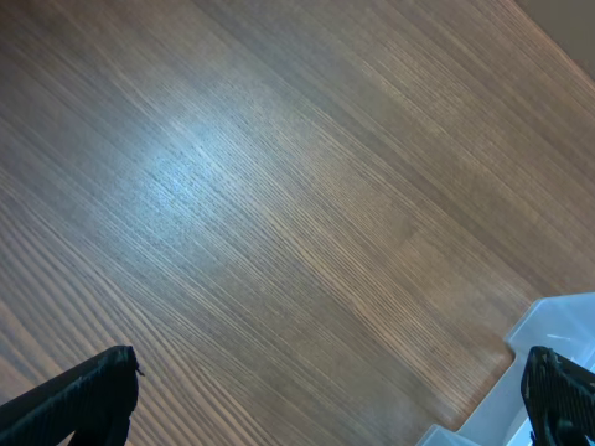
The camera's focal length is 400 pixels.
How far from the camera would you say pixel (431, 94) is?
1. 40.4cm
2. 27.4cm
1
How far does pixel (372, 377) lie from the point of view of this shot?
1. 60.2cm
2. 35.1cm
2
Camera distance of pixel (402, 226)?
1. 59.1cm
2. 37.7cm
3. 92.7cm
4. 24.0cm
2
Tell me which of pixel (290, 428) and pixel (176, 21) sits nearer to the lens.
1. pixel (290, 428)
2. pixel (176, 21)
1
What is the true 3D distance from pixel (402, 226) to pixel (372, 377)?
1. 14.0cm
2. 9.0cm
1
